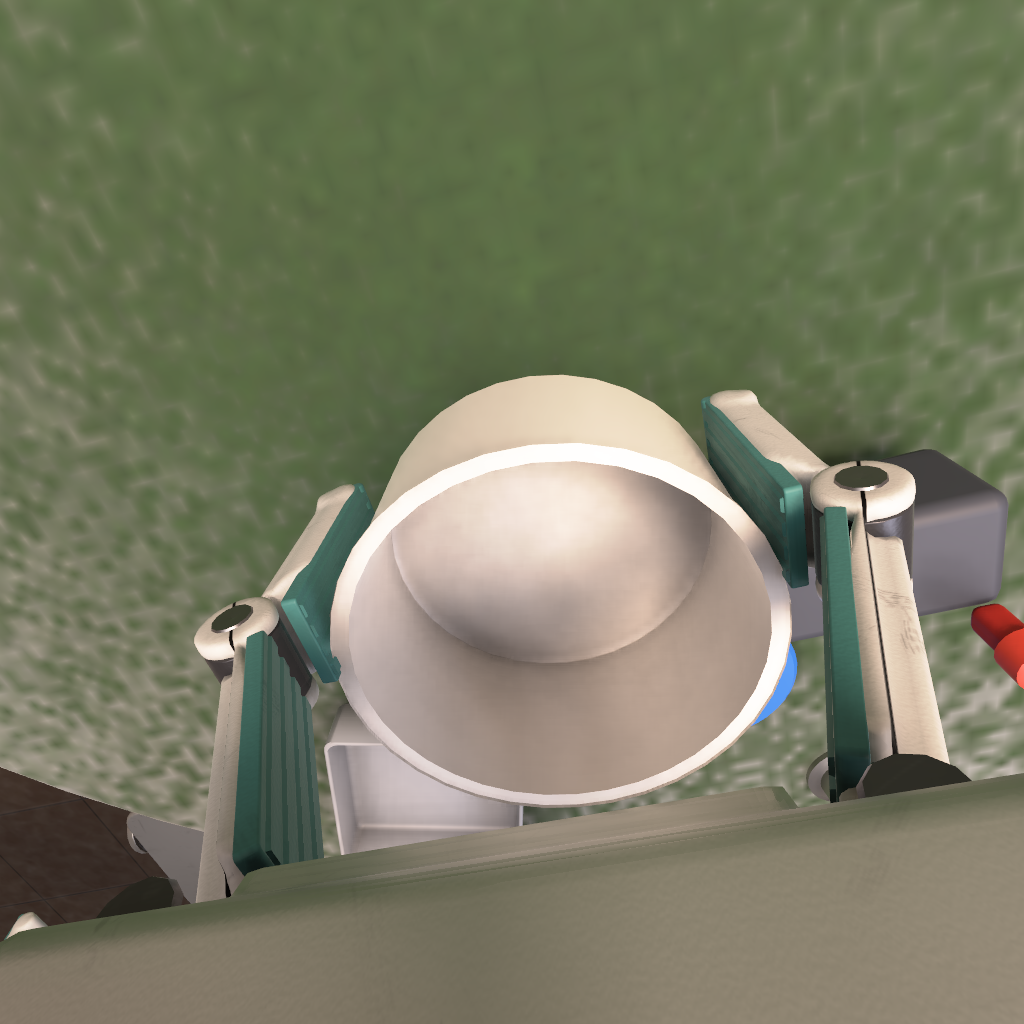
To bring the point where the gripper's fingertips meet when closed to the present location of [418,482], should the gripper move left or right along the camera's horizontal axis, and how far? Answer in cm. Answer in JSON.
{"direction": "left", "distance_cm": 2.6}

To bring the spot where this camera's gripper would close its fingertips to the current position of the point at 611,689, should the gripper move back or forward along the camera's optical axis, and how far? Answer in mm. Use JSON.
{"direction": "forward", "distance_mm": 22}

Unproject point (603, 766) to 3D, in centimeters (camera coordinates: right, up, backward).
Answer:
(2.5, -6.9, -17.2)

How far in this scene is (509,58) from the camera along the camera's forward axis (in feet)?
0.892

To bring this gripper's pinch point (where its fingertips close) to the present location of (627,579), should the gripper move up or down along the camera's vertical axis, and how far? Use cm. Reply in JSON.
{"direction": "down", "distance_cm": 2.4}

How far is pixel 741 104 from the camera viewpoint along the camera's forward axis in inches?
10.97

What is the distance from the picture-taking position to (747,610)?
0.514 ft

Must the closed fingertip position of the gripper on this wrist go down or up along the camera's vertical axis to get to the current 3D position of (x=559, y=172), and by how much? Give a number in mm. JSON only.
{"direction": "up", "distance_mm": 152}

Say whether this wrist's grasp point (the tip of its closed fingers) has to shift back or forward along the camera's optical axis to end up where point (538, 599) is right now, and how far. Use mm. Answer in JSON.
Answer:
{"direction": "forward", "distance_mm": 29}

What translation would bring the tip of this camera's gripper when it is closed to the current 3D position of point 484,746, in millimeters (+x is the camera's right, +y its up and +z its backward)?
(-14, -68, -4)

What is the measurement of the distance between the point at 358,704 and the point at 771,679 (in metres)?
0.097

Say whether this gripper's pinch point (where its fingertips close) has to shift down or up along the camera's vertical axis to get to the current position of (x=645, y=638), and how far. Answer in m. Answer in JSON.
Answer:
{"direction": "down", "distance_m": 0.044}

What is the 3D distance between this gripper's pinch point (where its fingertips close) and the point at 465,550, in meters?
0.033

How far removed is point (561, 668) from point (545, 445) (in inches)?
4.30

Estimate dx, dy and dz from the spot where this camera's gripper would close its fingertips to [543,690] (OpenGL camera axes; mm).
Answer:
(3, -60, -28)

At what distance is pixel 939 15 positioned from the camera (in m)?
0.264

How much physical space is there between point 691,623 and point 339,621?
0.339 ft

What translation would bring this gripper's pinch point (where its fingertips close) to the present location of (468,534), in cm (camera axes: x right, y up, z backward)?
(-2.0, -1.0, -1.8)

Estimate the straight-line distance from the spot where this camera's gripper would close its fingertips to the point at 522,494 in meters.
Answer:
0.012

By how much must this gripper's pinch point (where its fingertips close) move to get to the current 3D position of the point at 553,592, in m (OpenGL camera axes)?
(0.006, -0.029, -0.027)
